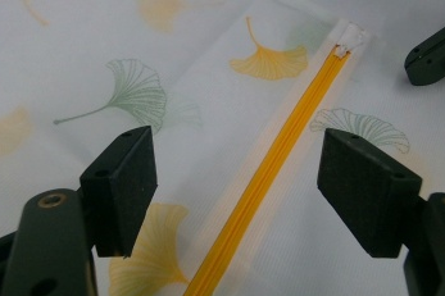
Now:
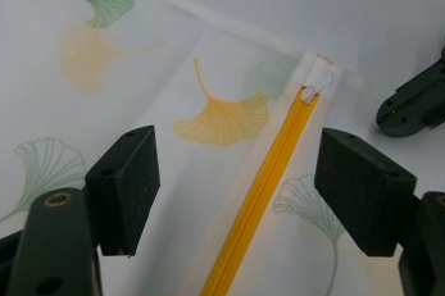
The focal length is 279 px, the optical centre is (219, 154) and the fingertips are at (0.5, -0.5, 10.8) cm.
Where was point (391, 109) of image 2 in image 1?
[418, 55]
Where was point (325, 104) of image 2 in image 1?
[355, 60]
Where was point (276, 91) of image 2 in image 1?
[314, 46]
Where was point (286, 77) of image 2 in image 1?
[323, 37]
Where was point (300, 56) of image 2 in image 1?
[335, 22]
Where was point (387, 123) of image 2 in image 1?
[414, 67]
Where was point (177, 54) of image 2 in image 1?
[233, 12]
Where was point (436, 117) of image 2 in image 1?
out of view
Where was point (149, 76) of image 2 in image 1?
[210, 26]
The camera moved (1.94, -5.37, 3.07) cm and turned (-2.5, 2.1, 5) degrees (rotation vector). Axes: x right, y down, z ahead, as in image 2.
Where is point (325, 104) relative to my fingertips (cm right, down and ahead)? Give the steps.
In image 1: (355, 60)
Lens distortion: small
With the camera's turn undone = (355, 60) rotated by (2.5, -2.1, -5) degrees = (336, 37)
Shift in y = 37 - 104 = -67 px
Pixels from centre = 37 - 154 = -117 px
Depth = (focal length × move down - pixels from centre × move ahead) / shift = (279 × (-5.37) - (-117) × 3.07) / (-67) = (-1498.23 - (-359.19)) / (-67) = -1139.04 / (-67) = 17.0 cm
Right of the camera = (x - centre x) × depth / focal length = (325 - 219) × 17.0 / 279 = 6.5 cm
Down from the camera = (y - centre y) × depth / focal length = (104 - 154) × 17.0 / 279 = -3.0 cm
Offset = (right, down, depth) - fingertips = (6.5, -3.0, 17.0) - (0.5, -0.5, 10.8) = (6.0, -2.5, 6.2) cm
Would the fingertips close on that exact spot? no
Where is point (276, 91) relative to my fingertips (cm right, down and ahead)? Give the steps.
In image 1: (314, 46)
Lens distortion: small
With the camera's turn undone = (314, 46) rotated by (2.5, -2.1, -5) degrees = (294, 26)
Shift in y = 26 - 91 = -65 px
Pixels from centre = 26 - 154 = -128 px
Depth = (focal length × move down - pixels from centre × move ahead) / shift = (279 × (-5.37) - (-128) × 3.07) / (-65) = (-1498.23 - (-392.96)) / (-65) = -1105.27 / (-65) = 17.0 cm
Right of the camera = (x - centre x) × depth / focal length = (276 - 219) × 17.0 / 279 = 3.5 cm
Down from the camera = (y - centre y) × depth / focal length = (91 - 154) × 17.0 / 279 = -3.8 cm
Offset = (right, down, depth) - fingertips = (3.5, -3.8, 17.0) - (0.5, -0.5, 10.8) = (3.0, -3.3, 6.2) cm
Would the fingertips close on that exact spot? no
